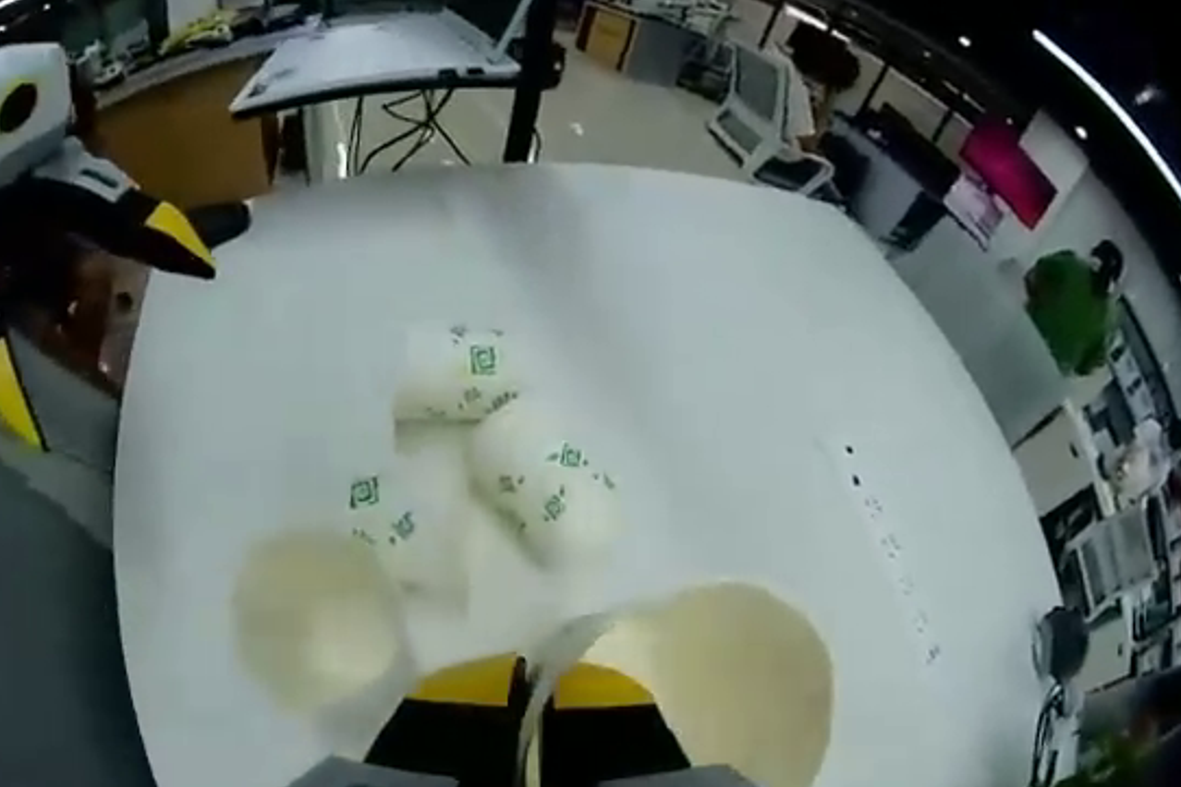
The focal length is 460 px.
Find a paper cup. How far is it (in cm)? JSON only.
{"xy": [460, 376], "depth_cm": 26.6}
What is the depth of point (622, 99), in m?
2.822
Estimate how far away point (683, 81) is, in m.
3.434
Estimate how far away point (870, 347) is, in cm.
49.2
